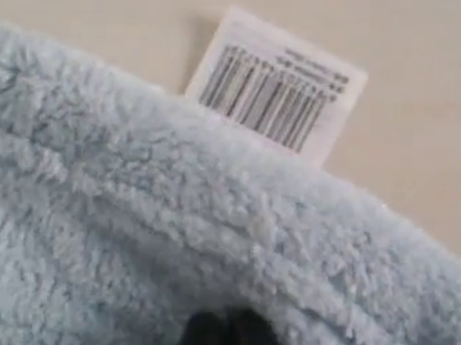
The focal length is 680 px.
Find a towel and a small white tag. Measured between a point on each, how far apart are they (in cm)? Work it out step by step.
Towel: at (20, 218), depth: about 11.7 cm
Small white tag: at (261, 77), depth: about 12.3 cm
Offset across the image: about 4.9 cm
Depth offset = 12.3 - 11.7 = 0.6 cm
Distance = sqrt(offset across the image^2 + depth offset^2) = sqrt(4.9^2 + 0.6^2) = 4.9 cm
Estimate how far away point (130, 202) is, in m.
0.115
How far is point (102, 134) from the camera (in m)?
0.114
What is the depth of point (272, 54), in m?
0.123
